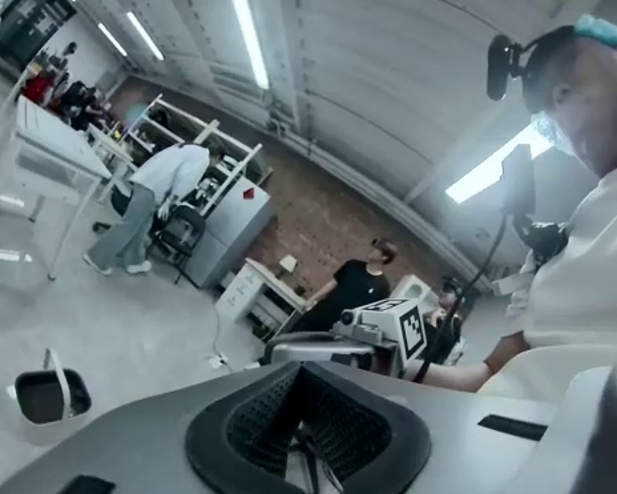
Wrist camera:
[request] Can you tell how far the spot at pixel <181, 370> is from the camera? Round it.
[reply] About 1.0 metres.
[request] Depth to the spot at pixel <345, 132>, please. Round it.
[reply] About 2.6 metres.
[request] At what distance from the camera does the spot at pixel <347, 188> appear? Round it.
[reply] About 3.0 metres.
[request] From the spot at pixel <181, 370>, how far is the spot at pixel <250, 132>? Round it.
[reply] About 3.6 metres.
